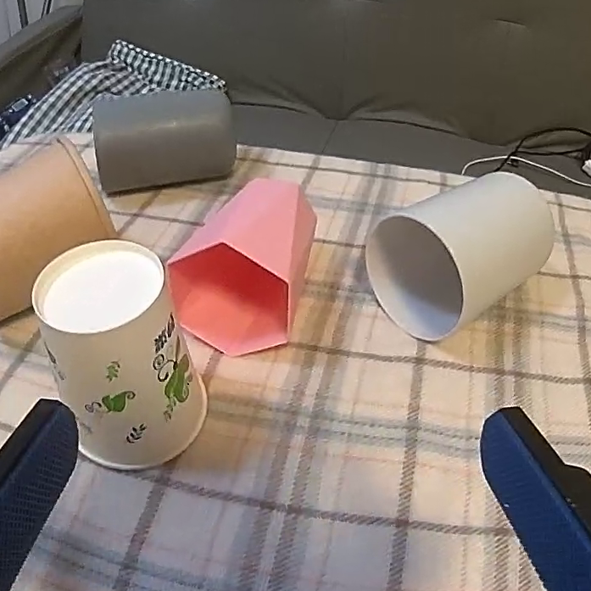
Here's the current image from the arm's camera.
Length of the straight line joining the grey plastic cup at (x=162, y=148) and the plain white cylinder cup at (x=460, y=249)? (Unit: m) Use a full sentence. The distance from the grey plastic cup at (x=162, y=148) to the plain white cylinder cup at (x=460, y=249) is 0.220 m.
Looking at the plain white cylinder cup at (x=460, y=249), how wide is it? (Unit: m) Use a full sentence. To fit around the plain white cylinder cup at (x=460, y=249), the fingers should spread 0.065 m.
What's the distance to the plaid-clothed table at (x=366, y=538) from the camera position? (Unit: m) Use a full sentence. The plaid-clothed table sits 0.191 m from the camera.
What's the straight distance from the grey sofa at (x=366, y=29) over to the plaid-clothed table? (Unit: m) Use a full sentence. The grey sofa and the plaid-clothed table sit about 0.873 m from each other.
